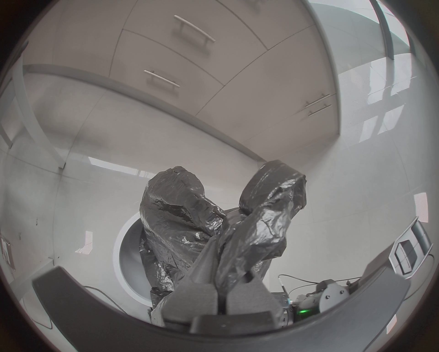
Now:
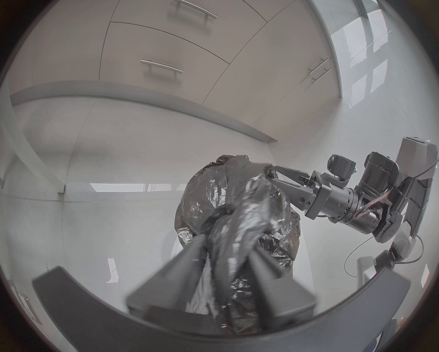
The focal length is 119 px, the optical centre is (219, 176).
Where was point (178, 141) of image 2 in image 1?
[165, 145]
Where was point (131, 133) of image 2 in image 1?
[127, 130]
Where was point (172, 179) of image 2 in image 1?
[150, 177]
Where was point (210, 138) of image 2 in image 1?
[197, 147]
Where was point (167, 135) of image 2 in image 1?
[157, 138]
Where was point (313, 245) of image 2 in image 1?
[275, 268]
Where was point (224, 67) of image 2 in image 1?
[219, 88]
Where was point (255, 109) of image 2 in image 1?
[246, 129]
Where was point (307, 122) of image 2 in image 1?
[299, 150]
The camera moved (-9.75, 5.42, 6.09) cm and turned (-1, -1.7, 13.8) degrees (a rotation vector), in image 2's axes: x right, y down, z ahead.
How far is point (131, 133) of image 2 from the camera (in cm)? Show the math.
Same point in image 1: (127, 130)
Lens distortion: too large to triangulate
Depth by eye ≈ 36.4 cm
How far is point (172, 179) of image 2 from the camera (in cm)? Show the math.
Same point in image 1: (150, 177)
Lens distortion: too large to triangulate
Depth by eye ≈ 39.5 cm
